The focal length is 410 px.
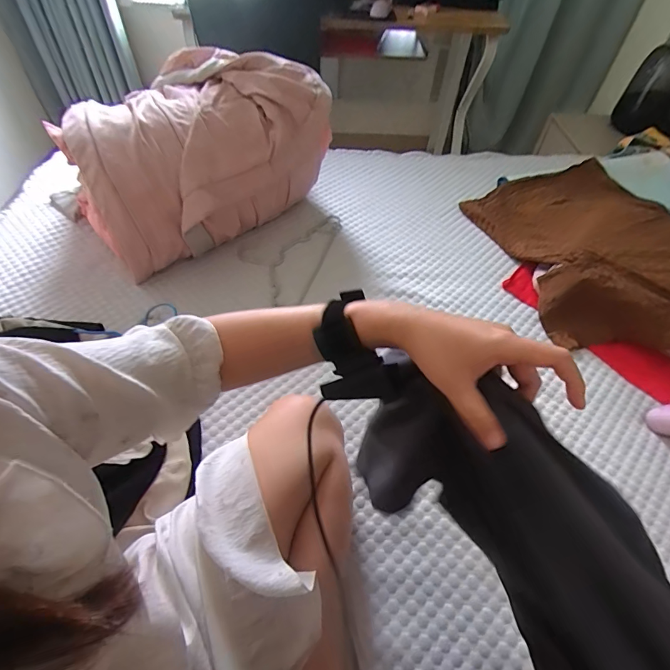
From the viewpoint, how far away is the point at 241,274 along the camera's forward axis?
0.92 m

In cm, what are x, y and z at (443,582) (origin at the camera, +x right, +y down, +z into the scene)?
(14.7, 33.3, 55.3)

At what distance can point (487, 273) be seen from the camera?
918mm

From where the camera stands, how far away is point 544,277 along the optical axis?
84.3 cm

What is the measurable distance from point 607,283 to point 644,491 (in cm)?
36.4

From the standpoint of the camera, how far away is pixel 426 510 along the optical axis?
604mm

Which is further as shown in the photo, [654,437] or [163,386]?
[654,437]

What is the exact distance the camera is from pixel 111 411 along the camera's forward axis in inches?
12.10

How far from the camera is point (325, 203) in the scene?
1.11 m

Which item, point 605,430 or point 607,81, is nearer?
point 605,430

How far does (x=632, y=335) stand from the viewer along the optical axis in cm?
75.1

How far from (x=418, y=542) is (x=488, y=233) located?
74.0 centimetres

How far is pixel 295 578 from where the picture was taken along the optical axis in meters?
0.45

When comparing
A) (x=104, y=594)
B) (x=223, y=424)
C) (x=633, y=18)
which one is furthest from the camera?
(x=633, y=18)

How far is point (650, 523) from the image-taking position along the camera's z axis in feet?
1.97

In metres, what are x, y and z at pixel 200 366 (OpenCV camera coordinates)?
(-0.117, 0.028, 0.356)

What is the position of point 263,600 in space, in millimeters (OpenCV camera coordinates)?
(-79, 296, 456)

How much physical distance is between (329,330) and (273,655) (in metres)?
0.37

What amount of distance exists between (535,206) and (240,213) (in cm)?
73.2

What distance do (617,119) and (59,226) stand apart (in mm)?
1844

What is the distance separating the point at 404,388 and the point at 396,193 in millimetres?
894

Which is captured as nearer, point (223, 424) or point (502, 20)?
point (223, 424)

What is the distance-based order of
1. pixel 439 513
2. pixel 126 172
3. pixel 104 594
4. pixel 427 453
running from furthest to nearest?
1. pixel 126 172
2. pixel 439 513
3. pixel 427 453
4. pixel 104 594
